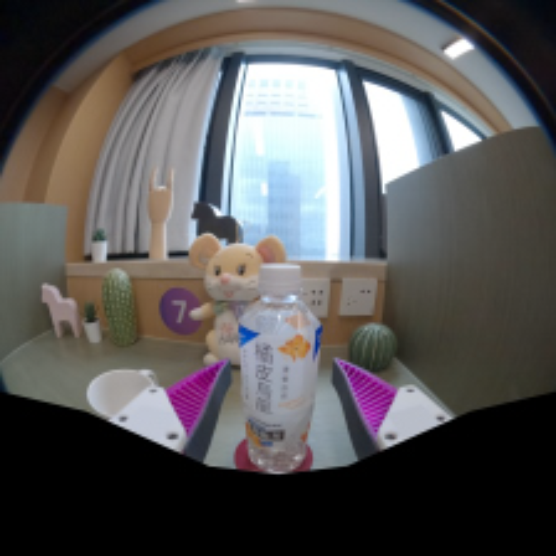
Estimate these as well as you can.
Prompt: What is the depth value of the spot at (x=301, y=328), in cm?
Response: 13.9 cm

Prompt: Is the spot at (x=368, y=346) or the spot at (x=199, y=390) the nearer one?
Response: the spot at (x=199, y=390)

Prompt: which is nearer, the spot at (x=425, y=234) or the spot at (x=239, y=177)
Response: the spot at (x=425, y=234)

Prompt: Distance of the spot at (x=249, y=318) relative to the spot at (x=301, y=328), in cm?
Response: 3.6 cm

